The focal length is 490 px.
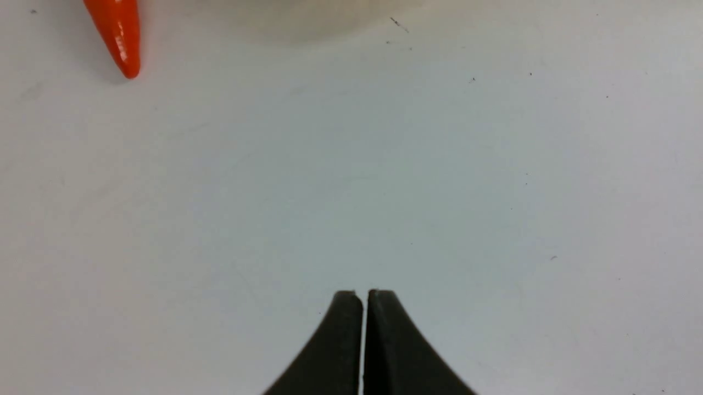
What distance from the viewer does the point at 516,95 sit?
32.0 cm

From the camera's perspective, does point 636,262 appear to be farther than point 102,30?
Yes

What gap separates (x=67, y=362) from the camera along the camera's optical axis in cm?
32.1

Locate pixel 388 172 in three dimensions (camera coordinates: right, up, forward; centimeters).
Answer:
(2.2, 2.0, 32.0)

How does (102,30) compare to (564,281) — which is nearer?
(102,30)

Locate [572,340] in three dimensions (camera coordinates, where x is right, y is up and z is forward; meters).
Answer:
(0.145, -0.092, 0.332)

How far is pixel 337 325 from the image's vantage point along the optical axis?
0.314ft

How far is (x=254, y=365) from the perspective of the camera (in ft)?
1.067

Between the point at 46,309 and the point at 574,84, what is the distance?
14.47 inches

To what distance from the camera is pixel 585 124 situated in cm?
32.3

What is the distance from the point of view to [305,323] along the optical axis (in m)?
0.325

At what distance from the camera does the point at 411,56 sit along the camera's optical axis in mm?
317

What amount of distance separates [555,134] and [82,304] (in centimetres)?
32.4

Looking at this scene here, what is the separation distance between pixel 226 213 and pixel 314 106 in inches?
3.52

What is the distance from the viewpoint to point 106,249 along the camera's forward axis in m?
0.318

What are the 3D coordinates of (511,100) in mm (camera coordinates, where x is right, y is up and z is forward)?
(101, 67, 320)

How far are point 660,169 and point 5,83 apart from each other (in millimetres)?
422

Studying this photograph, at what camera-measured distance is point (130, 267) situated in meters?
0.319

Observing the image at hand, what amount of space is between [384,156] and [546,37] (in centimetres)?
12.8

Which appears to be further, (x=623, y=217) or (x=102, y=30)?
(x=623, y=217)

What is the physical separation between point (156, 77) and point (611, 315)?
33.3cm
